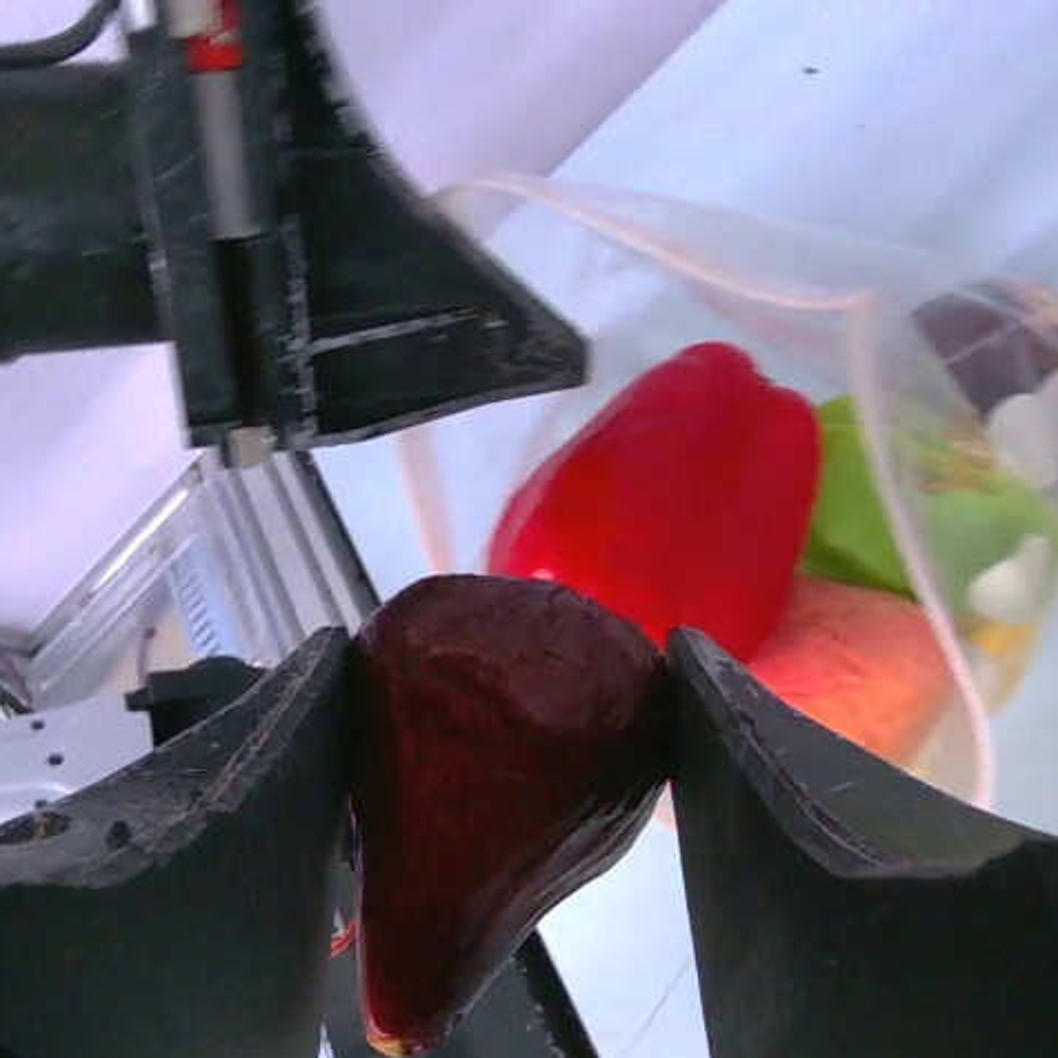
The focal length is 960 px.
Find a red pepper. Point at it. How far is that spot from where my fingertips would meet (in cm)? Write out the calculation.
Where the fingertips would meet: pixel (513, 647), depth ≈ 14.9 cm
Red pepper: pixel (656, 516), depth ≈ 23.1 cm
Forward = object depth - fingertip depth = 23.1 - 14.9 = 8.2 cm
Right of the fingertips ≈ 3.4 cm
Down from the fingertips ≈ -2.2 cm
Total distance = √(forward² + right² + down²) = √(8.2² + 3.4² + (-2.2)²) = 9.1 cm
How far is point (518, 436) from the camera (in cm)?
54.5
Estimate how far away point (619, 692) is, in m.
0.12
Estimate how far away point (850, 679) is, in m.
0.24
